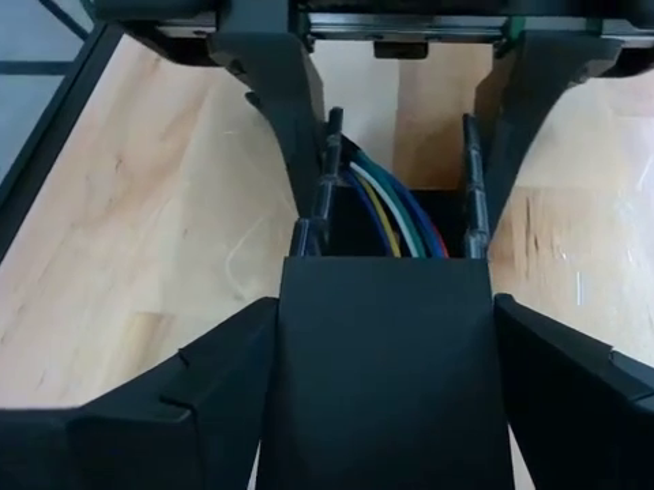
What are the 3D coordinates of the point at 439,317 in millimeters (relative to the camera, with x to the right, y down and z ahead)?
(24, 15, 91)

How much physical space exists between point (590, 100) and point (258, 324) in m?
0.173

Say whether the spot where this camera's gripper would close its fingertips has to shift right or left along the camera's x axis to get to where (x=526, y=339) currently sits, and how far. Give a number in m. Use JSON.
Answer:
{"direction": "right", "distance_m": 0.021}

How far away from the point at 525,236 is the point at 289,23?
0.338 ft

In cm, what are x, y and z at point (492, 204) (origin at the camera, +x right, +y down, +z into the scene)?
(5.3, -1.3, 13.7)

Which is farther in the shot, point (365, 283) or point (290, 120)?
point (290, 120)

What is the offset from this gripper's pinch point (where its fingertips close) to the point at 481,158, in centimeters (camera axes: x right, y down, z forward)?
(3.2, -4.6, 2.9)

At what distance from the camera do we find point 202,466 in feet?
0.213

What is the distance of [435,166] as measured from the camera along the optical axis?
0.170 metres

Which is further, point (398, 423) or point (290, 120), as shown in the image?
point (290, 120)

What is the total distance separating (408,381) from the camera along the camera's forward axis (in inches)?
3.38

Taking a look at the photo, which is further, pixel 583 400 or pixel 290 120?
pixel 290 120

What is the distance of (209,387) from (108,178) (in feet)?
0.466

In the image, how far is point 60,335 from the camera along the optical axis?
0.149 meters

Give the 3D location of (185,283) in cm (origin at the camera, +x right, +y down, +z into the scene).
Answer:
(-4.8, 1.3, 15.4)

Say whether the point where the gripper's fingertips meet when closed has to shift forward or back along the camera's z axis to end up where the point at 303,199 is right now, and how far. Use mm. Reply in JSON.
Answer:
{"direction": "forward", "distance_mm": 37}

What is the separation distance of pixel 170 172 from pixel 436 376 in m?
0.137

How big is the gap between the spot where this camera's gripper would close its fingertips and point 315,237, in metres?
0.029

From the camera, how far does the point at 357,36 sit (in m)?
0.140

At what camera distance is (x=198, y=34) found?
0.139 meters

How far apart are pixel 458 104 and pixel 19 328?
7.23 inches

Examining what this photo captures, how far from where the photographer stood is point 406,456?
0.081 m

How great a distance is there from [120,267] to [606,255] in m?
0.169

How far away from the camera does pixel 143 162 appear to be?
0.183 metres

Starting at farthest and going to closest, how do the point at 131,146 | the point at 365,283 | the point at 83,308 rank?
the point at 131,146 > the point at 83,308 > the point at 365,283

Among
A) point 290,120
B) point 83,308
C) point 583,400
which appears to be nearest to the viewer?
point 583,400

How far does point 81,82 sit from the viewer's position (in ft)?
0.686
